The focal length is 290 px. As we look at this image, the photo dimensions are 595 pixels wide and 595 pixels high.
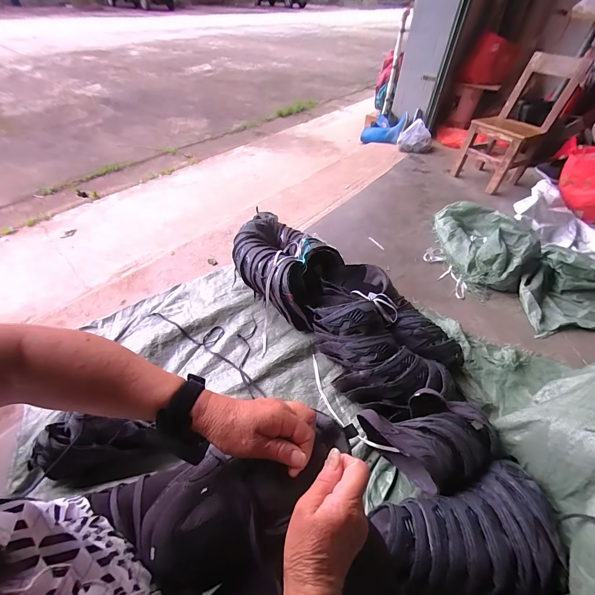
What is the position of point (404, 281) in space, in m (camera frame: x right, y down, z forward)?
(0.449, -0.066, 1.231)

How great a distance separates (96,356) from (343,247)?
1228 mm

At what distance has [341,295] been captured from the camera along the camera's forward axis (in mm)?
947

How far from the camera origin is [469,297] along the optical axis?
3.847 feet

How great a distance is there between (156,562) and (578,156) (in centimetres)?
230.6

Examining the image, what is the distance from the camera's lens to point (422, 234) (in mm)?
1489

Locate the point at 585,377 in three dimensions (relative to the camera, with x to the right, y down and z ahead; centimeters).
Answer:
(65.7, 18.3, 66.7)

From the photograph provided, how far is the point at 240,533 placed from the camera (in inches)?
12.06

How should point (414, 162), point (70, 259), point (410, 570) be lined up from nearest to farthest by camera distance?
point (410, 570) → point (70, 259) → point (414, 162)

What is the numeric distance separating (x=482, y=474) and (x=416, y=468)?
0.453 feet

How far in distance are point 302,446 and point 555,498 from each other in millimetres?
675

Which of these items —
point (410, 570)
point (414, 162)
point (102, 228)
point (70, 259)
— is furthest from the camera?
point (414, 162)

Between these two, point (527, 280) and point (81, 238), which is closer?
point (527, 280)

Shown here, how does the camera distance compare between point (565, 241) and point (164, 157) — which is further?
point (164, 157)

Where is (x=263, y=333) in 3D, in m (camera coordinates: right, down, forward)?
(-0.116, 0.124, 1.000)

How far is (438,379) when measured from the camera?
2.496 feet

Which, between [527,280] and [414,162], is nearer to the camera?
[527,280]

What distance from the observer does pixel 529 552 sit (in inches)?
20.74

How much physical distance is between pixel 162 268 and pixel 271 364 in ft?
2.245

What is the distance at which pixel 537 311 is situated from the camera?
1.094 metres

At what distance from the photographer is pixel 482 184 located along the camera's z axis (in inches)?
76.51

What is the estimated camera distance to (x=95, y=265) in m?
1.386

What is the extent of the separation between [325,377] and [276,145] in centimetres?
215.4
